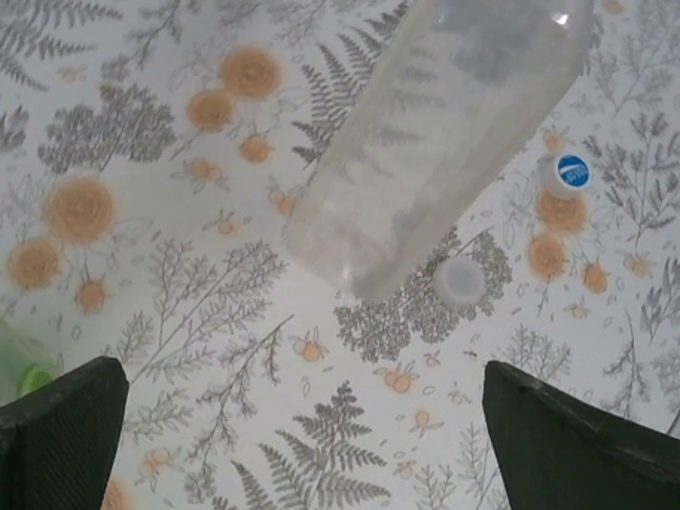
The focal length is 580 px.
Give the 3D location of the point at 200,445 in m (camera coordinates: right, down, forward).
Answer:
(-0.079, 0.108, 0.319)

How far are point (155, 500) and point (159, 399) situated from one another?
5.5 centimetres

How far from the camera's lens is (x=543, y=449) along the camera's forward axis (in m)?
0.108

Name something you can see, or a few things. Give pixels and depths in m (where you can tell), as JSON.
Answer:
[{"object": "tiny rigid blue cap", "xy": [573, 171], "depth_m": 0.424}, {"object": "clear bottle", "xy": [436, 118]}]

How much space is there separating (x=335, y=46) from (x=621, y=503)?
390 mm

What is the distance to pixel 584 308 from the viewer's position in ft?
1.347

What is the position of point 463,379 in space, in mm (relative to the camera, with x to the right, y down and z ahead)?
(78, 80, 372)

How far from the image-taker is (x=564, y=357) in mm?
395

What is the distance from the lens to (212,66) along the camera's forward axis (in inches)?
15.54

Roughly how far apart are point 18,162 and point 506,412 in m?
0.327

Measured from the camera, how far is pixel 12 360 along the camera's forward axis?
259 mm

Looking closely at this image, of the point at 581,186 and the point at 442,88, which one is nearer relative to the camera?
the point at 442,88

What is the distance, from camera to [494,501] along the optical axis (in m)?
0.353

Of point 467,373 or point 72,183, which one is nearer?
point 72,183

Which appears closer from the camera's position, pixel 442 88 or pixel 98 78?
pixel 442 88

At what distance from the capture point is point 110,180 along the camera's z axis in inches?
13.90

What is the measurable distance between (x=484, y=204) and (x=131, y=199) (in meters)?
0.236

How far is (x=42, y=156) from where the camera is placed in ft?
1.137
